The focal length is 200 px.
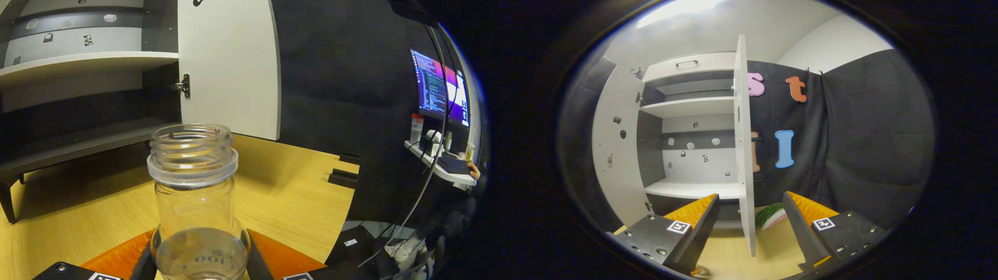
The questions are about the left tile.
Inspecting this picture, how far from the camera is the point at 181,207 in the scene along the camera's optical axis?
3.34 inches

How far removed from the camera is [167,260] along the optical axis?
0.279 ft

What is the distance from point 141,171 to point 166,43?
1.398ft

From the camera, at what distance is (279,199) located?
0.366m

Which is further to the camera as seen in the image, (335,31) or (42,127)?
(335,31)

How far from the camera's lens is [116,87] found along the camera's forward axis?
478mm

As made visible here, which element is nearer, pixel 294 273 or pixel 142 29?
pixel 294 273

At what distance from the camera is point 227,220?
0.323 feet

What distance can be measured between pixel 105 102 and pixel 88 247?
0.485 metres

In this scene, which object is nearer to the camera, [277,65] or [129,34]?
[277,65]

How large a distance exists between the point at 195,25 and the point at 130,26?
0.373 metres

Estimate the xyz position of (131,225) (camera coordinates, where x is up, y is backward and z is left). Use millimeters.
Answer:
(-174, -256, 200)

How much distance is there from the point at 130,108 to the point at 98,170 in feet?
0.841

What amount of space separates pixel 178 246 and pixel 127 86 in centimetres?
61.5

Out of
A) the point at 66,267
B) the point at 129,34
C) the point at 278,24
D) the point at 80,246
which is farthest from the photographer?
the point at 278,24

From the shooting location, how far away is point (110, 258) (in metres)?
0.070

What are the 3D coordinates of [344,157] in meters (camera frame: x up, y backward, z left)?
(-0.058, -0.563, -0.312)

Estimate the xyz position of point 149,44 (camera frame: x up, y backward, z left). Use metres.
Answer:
(0.369, -0.492, 0.300)

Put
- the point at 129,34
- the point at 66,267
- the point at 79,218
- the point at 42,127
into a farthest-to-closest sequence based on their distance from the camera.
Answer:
the point at 129,34 → the point at 42,127 → the point at 79,218 → the point at 66,267

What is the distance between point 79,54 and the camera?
200 mm

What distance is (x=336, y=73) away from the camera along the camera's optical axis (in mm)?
1207

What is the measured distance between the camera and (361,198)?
1.216m
